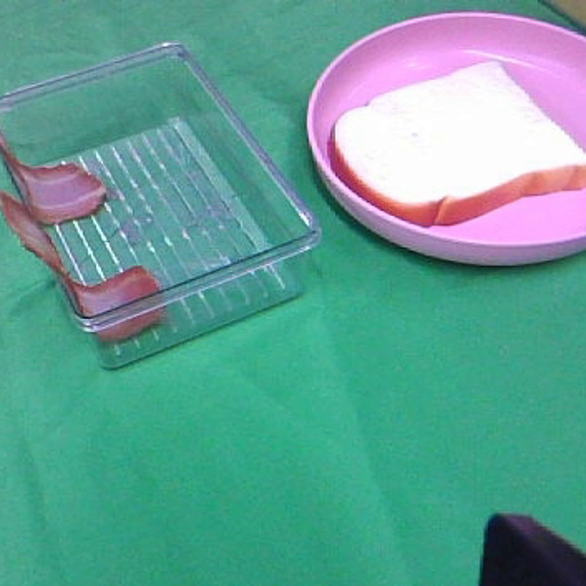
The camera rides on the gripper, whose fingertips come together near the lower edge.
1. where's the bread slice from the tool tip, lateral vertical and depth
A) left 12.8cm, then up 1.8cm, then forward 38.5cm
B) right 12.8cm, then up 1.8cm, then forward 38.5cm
B
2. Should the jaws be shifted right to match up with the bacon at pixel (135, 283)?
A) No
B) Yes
A
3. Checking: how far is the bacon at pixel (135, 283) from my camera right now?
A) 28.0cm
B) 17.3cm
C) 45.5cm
C
